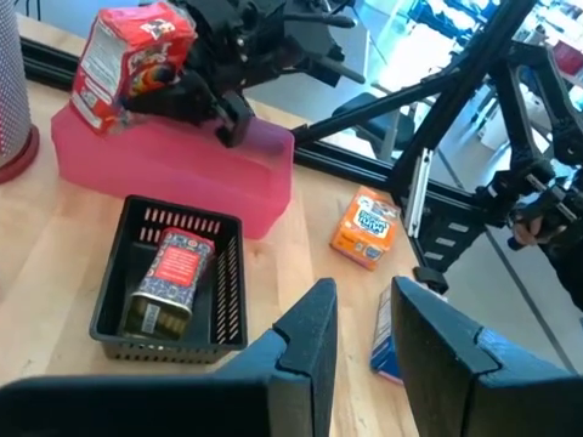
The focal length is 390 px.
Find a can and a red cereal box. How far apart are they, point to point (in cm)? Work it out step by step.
Can: pixel (158, 316), depth ≈ 30.2 cm
Red cereal box: pixel (142, 35), depth ≈ 31.6 cm
Gap across the image ≈ 22.5 cm
Depth gap = 31.6 − 30.2 = 1.4 cm
Total distance = √(gap across the image² + depth gap²) = √(22.5² + 1.4²) = 22.5 cm
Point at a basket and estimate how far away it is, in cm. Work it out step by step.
Position in the image: (215, 334)
Opposite edges: (163, 361), (194, 209)
Size in pixels = √((194 − 163)² + (361 − 209)²) = 155 px
Real size ≈ 14.3 cm
Distance = focal length × real size / size in pixels = 390 × 14.3 / 155 = 36.0 cm
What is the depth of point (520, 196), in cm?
75.7
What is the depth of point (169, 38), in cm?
33.9
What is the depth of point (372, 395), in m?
0.391
